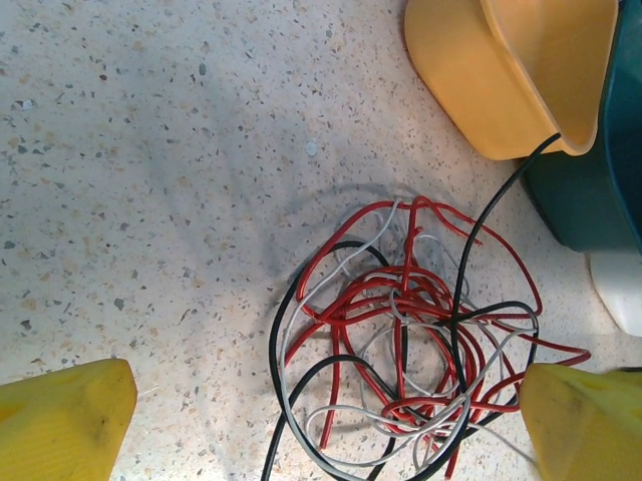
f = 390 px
Relative to the camera, the yellow bin at (502, 70) sits at a depth of twenty-two centimetres.
Between the spot at pixel (399, 199) and the spot at pixel (23, 25), the one that comes first in depth is the spot at pixel (23, 25).
Of the spot at pixel (115, 326) and the spot at pixel (193, 180), the one sitting further away is the spot at pixel (193, 180).
Of the spot at pixel (640, 302) and the spot at pixel (209, 357), the one nearer the lens is the spot at pixel (209, 357).
